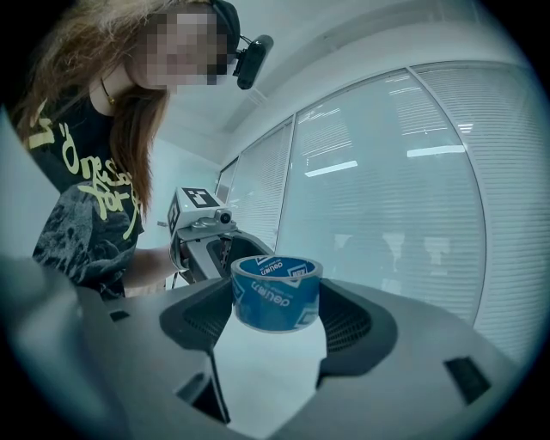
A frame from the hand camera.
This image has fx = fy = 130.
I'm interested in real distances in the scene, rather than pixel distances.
Input: What is the distance between the point at <320, 236> and the point at <184, 180>, measured point to point?
Output: ~258 cm
Input: Looking at this photo, what's the depth of the point at <286, 229>?
Output: ~85 cm
Input: Which has more distance from the camera: the point at <201, 114> or the point at <157, 186>?
Output: the point at <201, 114>
Input: Does the point at <230, 103> fall at a range of less than 400 cm from the camera? Write 1 for yes and 0 for no.
Output: 1
Input: What's the camera's distance to the point at <320, 236>?
Output: ~66 cm
Input: Can you tell how far the point at <184, 180> is from the camera?
Output: ~211 cm
Input: Estimate, in the real 3D scene, the distance from the point at <157, 186> to the point at <210, 229>.
Output: ~269 cm
Input: Kindly provide the distance between the point at <286, 229> and the point at <230, 103>.
Output: ~274 cm
